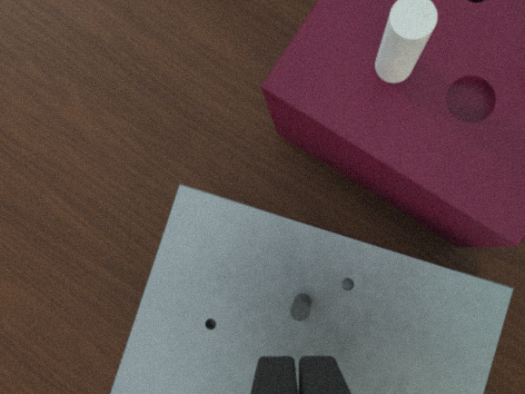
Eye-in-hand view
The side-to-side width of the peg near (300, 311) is 0.006 meters.
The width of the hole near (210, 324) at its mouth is 0.004 meters.
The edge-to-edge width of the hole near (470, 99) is 0.015 meters.
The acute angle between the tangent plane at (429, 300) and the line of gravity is 90 deg.
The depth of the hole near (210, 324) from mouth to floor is 0.008 meters.
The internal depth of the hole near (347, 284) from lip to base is 0.006 meters.
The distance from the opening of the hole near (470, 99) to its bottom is 0.004 meters.
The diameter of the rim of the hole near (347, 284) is 0.005 meters.
